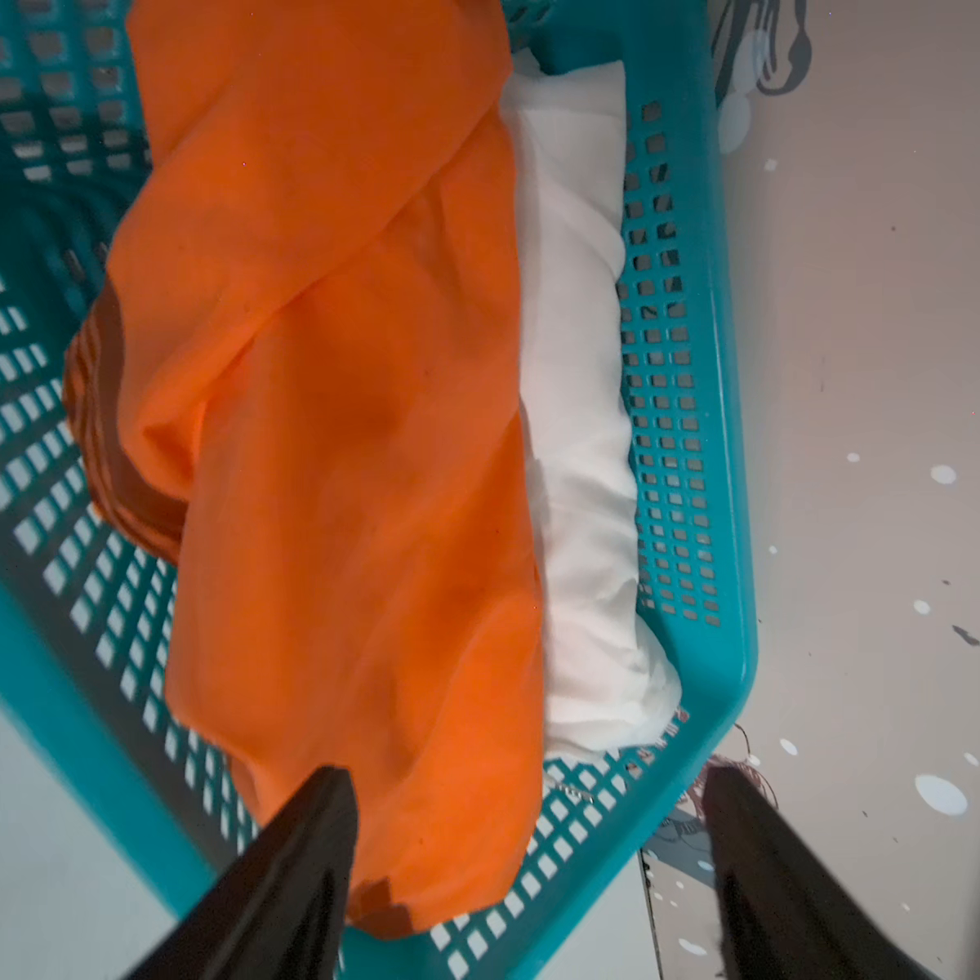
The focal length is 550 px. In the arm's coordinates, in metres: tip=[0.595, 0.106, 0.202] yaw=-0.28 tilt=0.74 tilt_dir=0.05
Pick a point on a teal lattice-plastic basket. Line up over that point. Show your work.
Teal lattice-plastic basket: pixel (694, 339)
Going straight down, the gripper lands at: (343, 612)
Offset right in the image ≈ 0.165 m
Offset up in the image ≈ 0.069 m
Image right, in the arm's axes = (cos(yaw), sin(yaw)) = (cos(-0.28), sin(-0.28)) = (0.961, -0.276)
Image up, in the arm's axes = (-sin(yaw), cos(yaw)) = (0.276, 0.961)
Move = offset right × image right + offset up × image up = 0.165 × (0.961, -0.276) + 0.069 × (0.276, 0.961) = (0.178, 0.021) m
Goal = tip + move = (0.595, 0.106) + (0.178, 0.021) = (0.773, 0.127) m
Length of the move = √(0.178² + 0.021²) = 0.179 m
Already lined up (within 0.02 m)? 0.179 ≥ 0.02, so no
